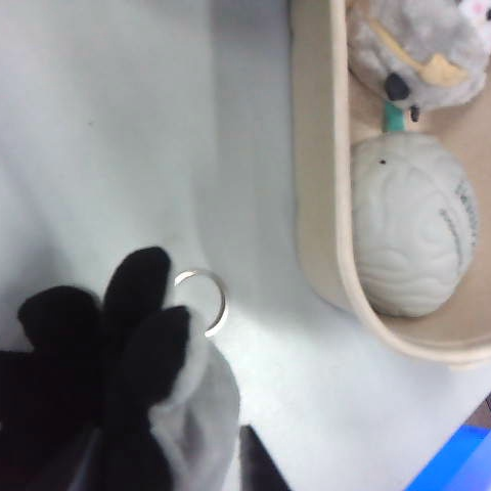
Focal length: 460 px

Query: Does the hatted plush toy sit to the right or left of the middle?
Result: Left.
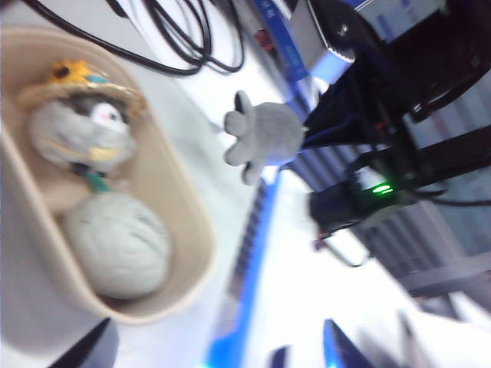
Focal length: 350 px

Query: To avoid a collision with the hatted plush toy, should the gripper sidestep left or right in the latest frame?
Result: Right.
